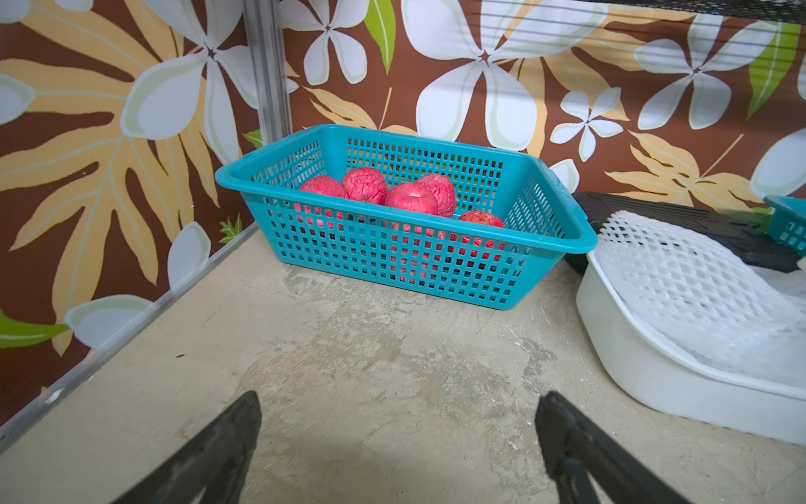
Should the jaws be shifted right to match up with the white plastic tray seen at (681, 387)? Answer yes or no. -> Yes.
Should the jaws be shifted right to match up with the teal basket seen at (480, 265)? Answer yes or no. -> Yes.
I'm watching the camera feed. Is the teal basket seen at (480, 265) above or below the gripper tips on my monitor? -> Above.
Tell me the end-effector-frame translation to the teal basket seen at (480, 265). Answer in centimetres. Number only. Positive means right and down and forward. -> (7.7, 4.9, 17.6)
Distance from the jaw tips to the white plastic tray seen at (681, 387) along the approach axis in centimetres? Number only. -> 7.5
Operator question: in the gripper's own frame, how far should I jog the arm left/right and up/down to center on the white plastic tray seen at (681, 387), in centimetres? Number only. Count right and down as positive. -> (20.0, 8.5)
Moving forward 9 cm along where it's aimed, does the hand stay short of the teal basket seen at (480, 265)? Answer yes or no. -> Yes.
